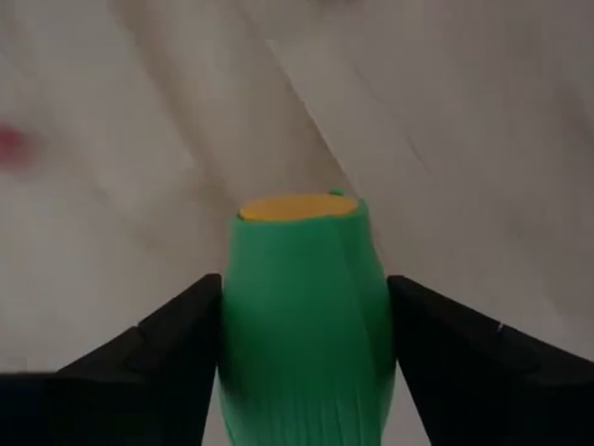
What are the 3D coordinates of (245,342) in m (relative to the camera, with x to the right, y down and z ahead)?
(-0.011, 0.026, 0.088)

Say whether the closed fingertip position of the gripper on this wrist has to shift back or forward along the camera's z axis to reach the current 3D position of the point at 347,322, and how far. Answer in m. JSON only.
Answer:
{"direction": "back", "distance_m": 0.023}

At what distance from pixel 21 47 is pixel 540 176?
0.801 feet

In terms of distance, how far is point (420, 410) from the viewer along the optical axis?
90 millimetres

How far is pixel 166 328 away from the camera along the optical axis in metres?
0.071

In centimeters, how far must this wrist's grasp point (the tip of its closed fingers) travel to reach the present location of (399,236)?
8.1

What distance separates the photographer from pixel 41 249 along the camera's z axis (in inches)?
7.24

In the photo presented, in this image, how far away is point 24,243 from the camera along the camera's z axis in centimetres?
18.4

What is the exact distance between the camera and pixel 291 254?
8.6 cm

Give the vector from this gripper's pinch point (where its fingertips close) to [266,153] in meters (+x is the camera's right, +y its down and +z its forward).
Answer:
(-0.016, -0.051, 0.069)

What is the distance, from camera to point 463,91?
17.6 centimetres

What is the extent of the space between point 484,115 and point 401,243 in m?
0.064

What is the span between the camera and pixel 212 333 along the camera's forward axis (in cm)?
8.9

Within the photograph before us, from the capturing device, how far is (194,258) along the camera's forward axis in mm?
181

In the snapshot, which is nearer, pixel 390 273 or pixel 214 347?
pixel 214 347

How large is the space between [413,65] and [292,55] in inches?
2.07

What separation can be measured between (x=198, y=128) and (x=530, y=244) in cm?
15.2

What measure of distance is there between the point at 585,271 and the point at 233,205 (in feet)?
0.498

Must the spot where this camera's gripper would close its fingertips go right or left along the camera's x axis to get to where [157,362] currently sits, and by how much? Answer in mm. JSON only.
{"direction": "left", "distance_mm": 23}

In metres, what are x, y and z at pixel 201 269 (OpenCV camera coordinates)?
(-0.044, 0.021, 0.181)

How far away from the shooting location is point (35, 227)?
18.4 centimetres

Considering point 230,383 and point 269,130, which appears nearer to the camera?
point 230,383

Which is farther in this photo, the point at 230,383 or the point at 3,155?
the point at 3,155

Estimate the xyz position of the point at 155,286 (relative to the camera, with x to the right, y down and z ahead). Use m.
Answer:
(-0.066, 0.030, 0.182)

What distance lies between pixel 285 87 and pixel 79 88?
0.321ft
